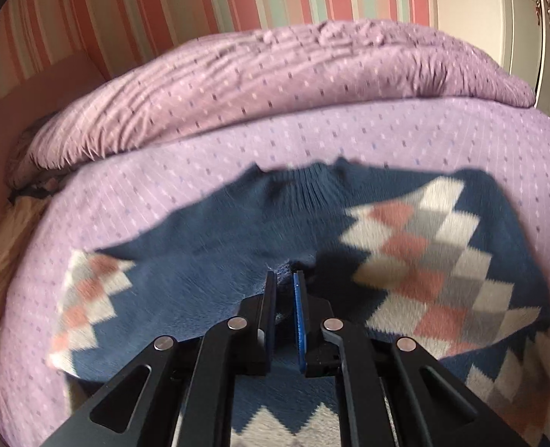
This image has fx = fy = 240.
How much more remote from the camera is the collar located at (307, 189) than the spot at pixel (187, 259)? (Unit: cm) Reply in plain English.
Around 4.9 cm, I think.
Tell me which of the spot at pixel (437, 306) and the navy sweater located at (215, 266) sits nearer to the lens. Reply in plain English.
The nearer one is the spot at pixel (437, 306).
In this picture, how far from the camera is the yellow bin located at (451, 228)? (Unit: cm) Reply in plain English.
I can't find the yellow bin in this picture.
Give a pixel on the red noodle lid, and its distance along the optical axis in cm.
I can't tell, because I don't see any red noodle lid.
